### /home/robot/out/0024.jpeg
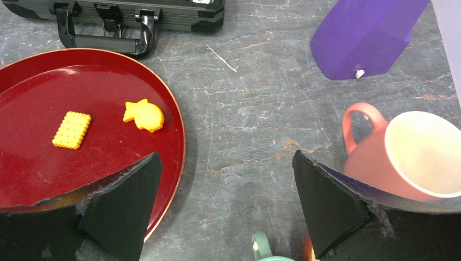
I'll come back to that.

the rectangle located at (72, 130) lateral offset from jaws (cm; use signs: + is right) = -19.6
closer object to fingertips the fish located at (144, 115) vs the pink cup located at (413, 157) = fish
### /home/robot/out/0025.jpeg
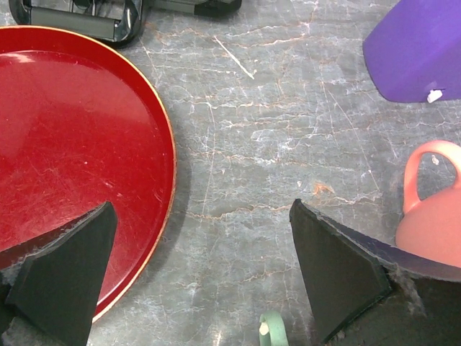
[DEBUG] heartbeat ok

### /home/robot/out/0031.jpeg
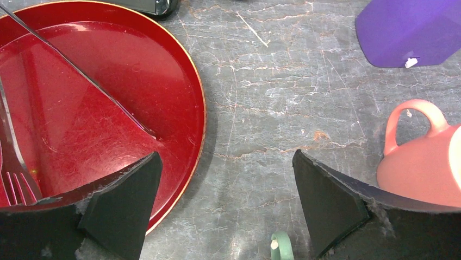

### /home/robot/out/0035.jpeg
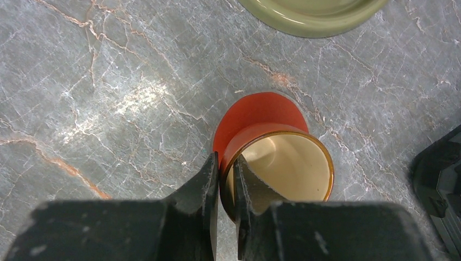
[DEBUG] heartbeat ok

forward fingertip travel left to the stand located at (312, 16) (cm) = 10.2
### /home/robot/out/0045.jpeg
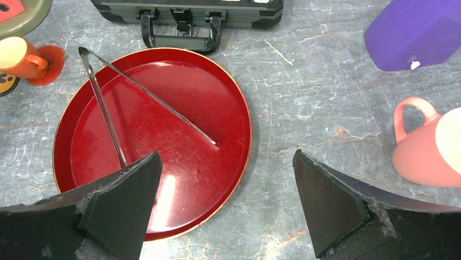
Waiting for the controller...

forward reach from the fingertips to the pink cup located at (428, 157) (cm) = 5.6
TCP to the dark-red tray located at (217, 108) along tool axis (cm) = 18.4
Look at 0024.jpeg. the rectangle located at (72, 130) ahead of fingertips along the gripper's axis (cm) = 10.5
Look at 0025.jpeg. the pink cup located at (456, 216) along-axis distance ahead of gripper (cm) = 2.5
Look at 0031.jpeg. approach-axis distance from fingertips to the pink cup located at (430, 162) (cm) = 2.0
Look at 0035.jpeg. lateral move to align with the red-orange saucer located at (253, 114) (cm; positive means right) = 2.0
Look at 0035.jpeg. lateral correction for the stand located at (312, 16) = right
